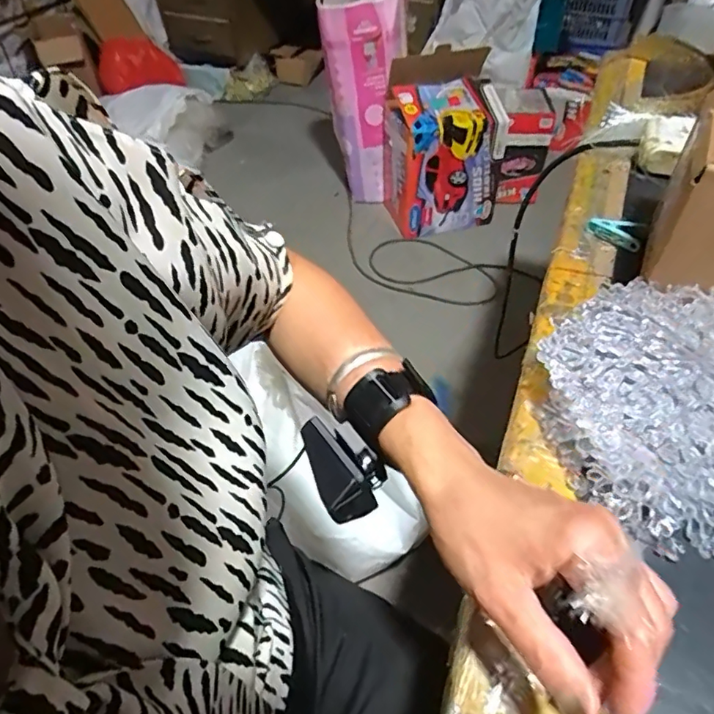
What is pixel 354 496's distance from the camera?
305 millimetres

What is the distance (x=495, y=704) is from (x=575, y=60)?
7.975 ft

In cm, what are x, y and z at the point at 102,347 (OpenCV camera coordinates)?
(-10.4, -0.4, 21.7)

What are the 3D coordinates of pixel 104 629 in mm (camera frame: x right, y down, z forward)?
(-90, 97, 190)

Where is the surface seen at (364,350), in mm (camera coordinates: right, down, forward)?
(5, -4, 343)

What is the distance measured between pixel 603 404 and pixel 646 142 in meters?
0.422

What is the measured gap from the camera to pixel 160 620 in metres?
0.207

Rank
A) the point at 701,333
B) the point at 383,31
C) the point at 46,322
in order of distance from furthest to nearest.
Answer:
the point at 383,31, the point at 701,333, the point at 46,322

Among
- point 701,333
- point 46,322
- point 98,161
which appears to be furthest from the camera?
point 701,333

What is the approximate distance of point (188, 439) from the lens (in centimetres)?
24.1

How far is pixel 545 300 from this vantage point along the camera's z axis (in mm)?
469

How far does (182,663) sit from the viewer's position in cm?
21.4

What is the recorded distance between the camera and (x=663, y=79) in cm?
77.6

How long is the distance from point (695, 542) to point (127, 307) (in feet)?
1.084

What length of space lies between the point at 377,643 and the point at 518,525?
0.224m

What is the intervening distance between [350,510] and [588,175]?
0.494m

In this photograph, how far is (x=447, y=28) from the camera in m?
1.741

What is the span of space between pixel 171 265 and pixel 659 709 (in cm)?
32.1

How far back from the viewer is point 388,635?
16.10 inches

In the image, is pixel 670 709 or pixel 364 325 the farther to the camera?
pixel 364 325

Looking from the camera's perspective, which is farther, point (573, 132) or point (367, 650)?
point (573, 132)

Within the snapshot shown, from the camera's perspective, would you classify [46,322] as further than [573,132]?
No

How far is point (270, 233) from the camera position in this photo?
0.371 meters
